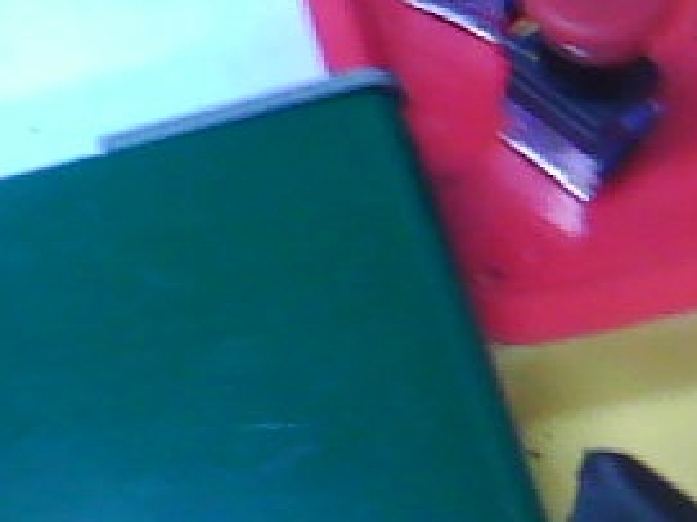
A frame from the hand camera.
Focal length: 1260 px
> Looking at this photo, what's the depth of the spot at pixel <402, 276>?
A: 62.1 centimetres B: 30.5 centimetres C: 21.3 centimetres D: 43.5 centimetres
B
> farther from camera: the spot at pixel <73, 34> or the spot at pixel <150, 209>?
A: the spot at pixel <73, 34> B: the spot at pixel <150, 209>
A
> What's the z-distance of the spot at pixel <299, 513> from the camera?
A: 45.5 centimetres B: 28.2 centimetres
B
